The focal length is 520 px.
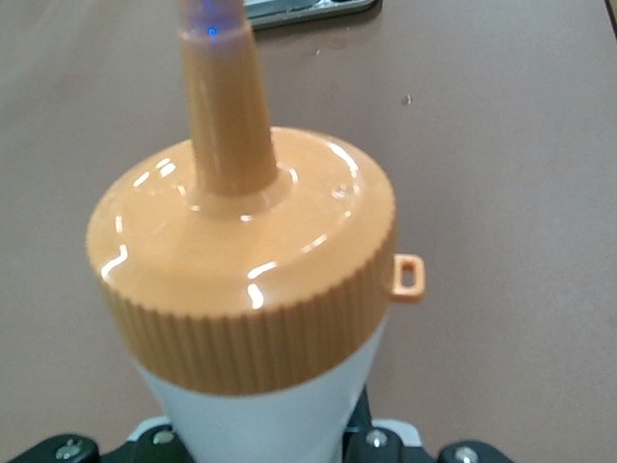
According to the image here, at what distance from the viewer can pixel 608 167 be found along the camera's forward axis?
323 millimetres

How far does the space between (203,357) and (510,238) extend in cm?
28.7

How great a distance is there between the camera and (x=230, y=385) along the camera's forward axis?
0.079 m

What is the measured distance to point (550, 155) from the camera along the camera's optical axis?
13.40 inches

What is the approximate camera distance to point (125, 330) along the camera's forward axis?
7.8 cm

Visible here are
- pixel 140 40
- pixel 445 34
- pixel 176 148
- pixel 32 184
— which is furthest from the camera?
pixel 140 40

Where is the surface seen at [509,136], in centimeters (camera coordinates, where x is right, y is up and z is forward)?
(14.1, 6.7, 35.8)

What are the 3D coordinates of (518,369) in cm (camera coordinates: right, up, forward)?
(11.6, -7.6, 28.6)

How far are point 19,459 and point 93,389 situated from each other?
0.285 meters

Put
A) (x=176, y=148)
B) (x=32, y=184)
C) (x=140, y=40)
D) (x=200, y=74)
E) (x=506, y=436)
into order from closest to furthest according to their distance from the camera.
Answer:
1. (x=200, y=74)
2. (x=176, y=148)
3. (x=506, y=436)
4. (x=32, y=184)
5. (x=140, y=40)

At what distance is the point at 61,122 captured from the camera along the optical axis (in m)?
0.544

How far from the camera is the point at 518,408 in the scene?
0.909 ft

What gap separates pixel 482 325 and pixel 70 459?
0.246 metres

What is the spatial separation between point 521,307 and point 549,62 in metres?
0.195

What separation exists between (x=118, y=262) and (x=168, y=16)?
0.572 m

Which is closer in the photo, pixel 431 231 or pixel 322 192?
pixel 322 192

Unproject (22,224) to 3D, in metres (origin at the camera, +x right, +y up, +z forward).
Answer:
(-0.265, 0.007, 0.486)

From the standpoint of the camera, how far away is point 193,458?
11.3cm

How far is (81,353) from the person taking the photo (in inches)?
15.47

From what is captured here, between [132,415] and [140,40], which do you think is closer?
[132,415]

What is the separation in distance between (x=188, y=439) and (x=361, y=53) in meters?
0.403

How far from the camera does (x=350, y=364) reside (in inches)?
3.41

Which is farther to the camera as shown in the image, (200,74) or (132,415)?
(132,415)
